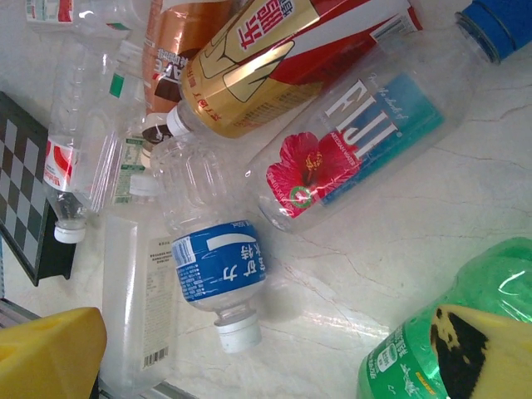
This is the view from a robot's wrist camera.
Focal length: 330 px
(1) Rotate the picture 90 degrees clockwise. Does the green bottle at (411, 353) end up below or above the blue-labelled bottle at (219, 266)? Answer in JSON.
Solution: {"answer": "below"}
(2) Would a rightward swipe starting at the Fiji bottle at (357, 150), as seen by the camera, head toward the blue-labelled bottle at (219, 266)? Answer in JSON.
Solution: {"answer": "no"}
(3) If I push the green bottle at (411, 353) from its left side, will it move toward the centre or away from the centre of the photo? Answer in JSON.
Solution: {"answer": "away from the centre"}
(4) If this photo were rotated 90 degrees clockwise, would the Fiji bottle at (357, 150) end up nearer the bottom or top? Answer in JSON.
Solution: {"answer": "bottom"}
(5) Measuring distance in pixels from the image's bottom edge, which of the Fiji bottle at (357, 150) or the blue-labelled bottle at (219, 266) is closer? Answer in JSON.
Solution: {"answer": "the blue-labelled bottle"}
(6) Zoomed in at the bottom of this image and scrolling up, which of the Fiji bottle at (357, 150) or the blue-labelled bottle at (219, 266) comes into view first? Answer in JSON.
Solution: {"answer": "the blue-labelled bottle"}
